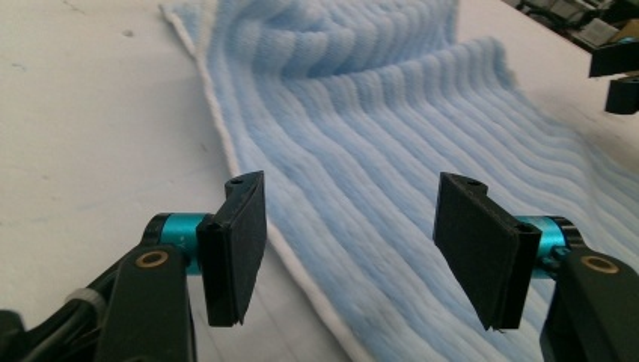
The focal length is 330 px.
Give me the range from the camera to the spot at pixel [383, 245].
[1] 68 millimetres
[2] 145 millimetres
2

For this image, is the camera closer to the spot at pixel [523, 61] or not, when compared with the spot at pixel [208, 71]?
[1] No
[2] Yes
1

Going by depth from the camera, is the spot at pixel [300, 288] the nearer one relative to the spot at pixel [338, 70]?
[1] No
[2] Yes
2

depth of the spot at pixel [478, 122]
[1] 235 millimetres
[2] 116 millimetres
1

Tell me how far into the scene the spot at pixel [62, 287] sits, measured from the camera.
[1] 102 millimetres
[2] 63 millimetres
1

